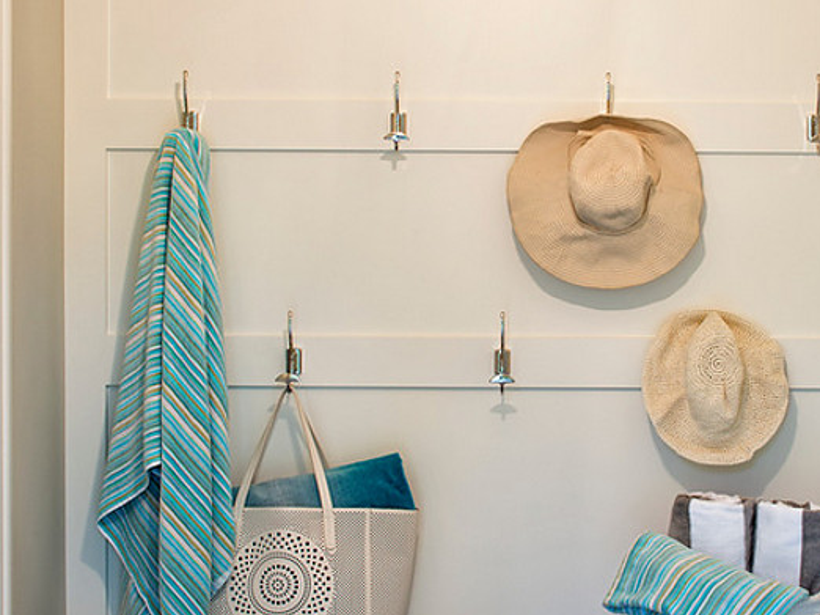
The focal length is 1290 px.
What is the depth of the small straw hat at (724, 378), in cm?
246.7
